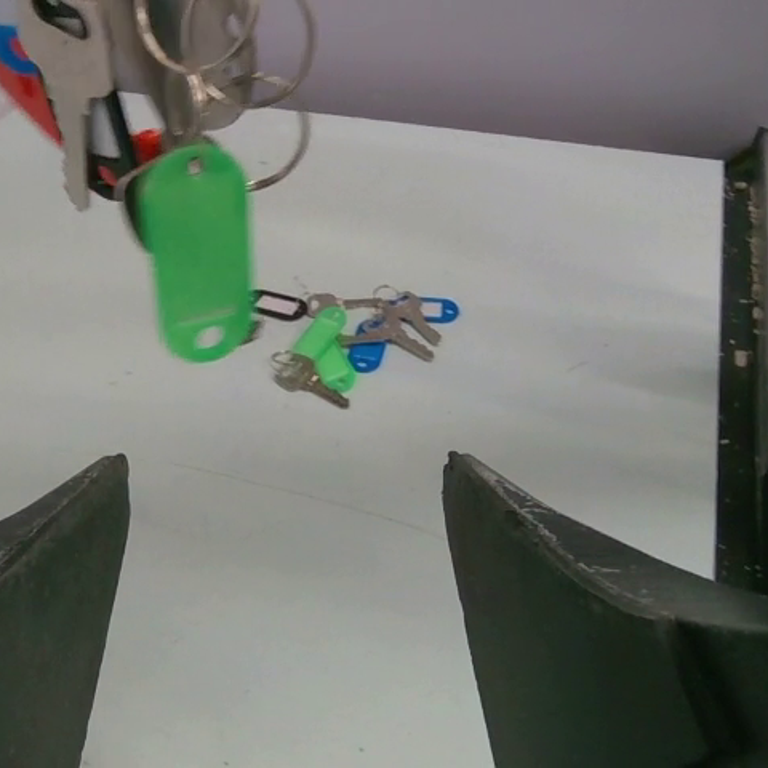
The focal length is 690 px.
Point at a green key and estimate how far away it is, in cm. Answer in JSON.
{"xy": [192, 215], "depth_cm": 13.7}
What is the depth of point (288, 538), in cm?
35.7
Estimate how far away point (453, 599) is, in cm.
32.7
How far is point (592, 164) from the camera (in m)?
0.588
